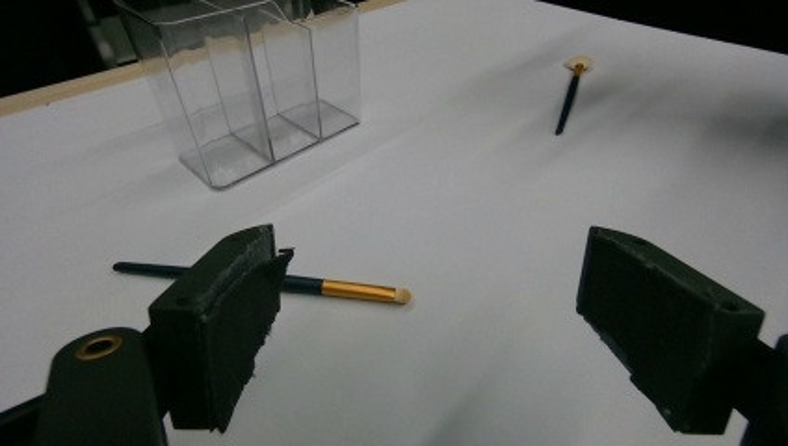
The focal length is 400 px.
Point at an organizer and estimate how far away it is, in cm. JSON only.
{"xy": [249, 67], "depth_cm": 22.6}
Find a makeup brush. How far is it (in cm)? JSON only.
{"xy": [300, 285], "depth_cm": 19.7}
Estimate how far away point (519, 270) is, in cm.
21.2
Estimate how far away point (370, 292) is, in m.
0.19
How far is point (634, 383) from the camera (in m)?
0.08
